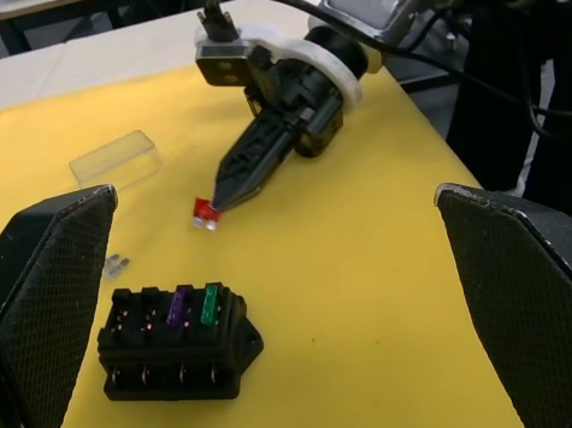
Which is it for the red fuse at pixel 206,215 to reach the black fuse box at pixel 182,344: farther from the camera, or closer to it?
Closer
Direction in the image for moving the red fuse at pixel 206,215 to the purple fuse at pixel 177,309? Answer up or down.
Down
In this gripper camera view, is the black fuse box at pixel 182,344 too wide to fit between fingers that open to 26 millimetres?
Yes
